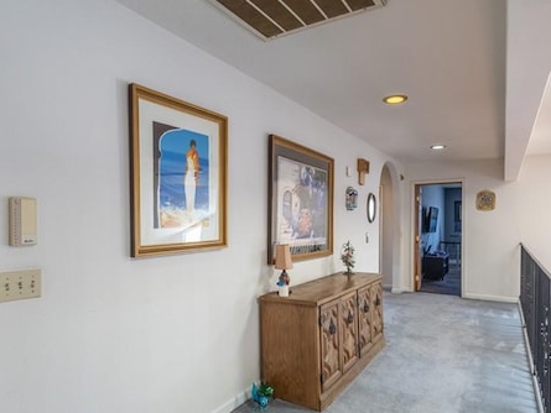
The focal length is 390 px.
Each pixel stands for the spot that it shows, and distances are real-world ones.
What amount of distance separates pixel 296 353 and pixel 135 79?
6.45ft

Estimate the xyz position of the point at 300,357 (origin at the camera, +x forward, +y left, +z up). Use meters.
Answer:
(2.62, -0.16, -1.03)

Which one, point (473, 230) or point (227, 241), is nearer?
point (227, 241)

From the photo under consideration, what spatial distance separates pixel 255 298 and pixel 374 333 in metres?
1.52

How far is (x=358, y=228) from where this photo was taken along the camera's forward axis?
491 centimetres

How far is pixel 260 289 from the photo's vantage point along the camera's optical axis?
112 inches

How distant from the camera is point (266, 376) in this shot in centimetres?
276

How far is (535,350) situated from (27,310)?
367 centimetres

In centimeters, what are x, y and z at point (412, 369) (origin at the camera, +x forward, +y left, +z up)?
(333, -116, -139)

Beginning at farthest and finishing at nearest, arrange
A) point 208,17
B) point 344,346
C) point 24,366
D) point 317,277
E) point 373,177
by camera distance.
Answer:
point 373,177
point 317,277
point 344,346
point 208,17
point 24,366

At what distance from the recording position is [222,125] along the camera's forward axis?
7.92 feet

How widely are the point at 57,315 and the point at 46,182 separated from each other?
21.2 inches

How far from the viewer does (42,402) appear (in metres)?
1.44

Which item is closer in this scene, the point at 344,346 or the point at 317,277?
the point at 344,346

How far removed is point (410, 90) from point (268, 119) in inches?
42.6

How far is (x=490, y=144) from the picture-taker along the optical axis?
5033 mm

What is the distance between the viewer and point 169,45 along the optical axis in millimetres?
2089

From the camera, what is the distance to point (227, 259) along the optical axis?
2.49 meters

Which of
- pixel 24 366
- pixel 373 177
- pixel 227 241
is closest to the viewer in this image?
pixel 24 366

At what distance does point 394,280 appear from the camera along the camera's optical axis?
690cm

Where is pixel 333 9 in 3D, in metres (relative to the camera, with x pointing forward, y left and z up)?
(1.84, -0.26, 0.90)

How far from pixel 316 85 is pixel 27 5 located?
6.29 ft

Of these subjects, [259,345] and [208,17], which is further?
[259,345]
